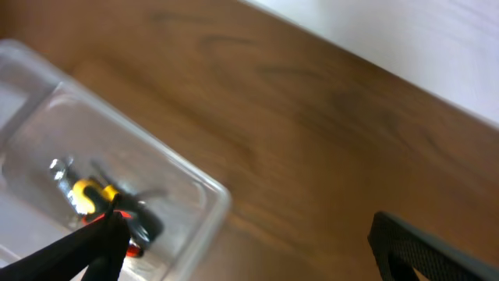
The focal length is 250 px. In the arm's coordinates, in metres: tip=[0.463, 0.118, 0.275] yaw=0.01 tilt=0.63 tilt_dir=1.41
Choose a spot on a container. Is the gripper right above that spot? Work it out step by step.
Container: pixel (59, 123)
Spot straight below the gripper: (223, 199)
Offset right in the picture ≈ -0.246 m
Offset up in the picture ≈ 0.106 m
Picture right, in the arm's axes = (cos(yaw), sin(yaw)) = (cos(0.01), sin(0.01)) = (1.000, 0.010)
Picture up, in the arm's axes = (-sin(yaw), cos(yaw)) = (-0.010, 1.000)
Move = offset right · picture right + offset up · picture up = -0.246 · (1.000, 0.010) + 0.106 · (-0.010, 1.000) = (-0.247, 0.104) m
Goal = tip + move = (0.463, 0.118) + (-0.247, 0.104) = (0.216, 0.222) m
Distance to move = √((-0.247)² + 0.104²) = 0.268 m
Lined up (within 0.02 m)? 0.268 ≥ 0.02, so no
